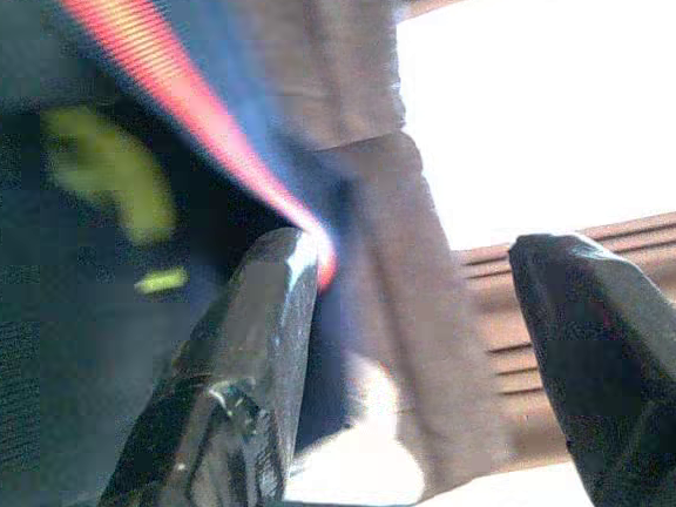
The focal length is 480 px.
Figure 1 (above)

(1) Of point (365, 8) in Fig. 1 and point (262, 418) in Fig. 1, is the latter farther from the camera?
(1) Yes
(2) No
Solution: 2
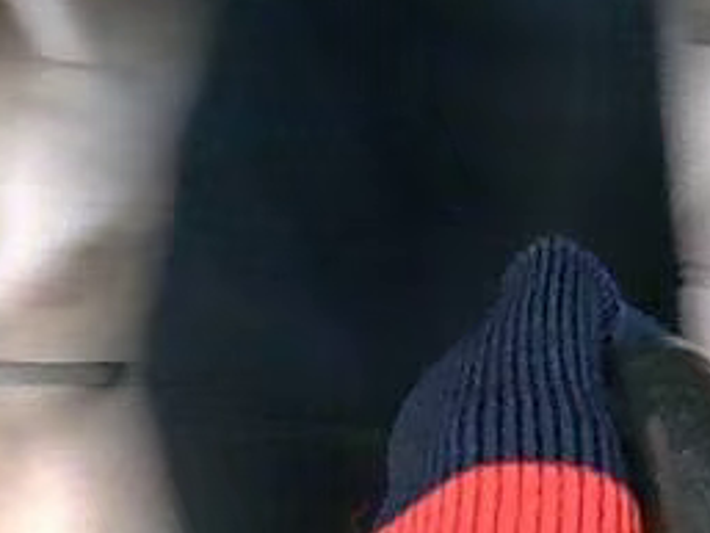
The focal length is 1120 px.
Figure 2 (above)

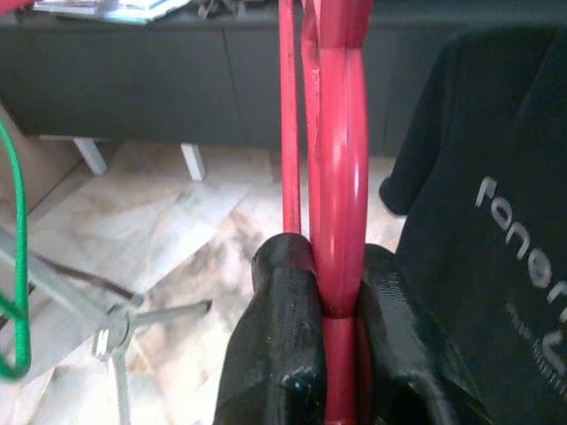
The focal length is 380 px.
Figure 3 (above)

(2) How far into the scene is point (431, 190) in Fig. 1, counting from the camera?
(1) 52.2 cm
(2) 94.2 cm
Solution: 2
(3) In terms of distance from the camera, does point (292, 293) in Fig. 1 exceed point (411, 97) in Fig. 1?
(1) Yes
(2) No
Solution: 2
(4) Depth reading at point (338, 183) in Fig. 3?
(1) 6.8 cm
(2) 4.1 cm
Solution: 1
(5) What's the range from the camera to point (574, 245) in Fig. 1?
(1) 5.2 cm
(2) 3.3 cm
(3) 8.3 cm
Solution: 3
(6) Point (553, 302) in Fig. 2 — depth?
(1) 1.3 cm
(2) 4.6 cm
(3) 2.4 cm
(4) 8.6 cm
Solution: 4
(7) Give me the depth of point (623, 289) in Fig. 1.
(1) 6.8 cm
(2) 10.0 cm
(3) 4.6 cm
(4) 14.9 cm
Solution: 1
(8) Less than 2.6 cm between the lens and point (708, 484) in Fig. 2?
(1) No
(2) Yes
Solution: 1
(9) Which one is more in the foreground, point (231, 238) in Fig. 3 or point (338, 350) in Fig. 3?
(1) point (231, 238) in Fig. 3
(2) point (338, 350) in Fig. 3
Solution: 2
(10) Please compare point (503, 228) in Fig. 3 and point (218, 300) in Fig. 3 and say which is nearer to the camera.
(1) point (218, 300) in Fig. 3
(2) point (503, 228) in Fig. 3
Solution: 2
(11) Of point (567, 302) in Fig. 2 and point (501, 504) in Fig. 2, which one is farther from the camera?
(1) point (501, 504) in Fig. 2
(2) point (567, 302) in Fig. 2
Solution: 2
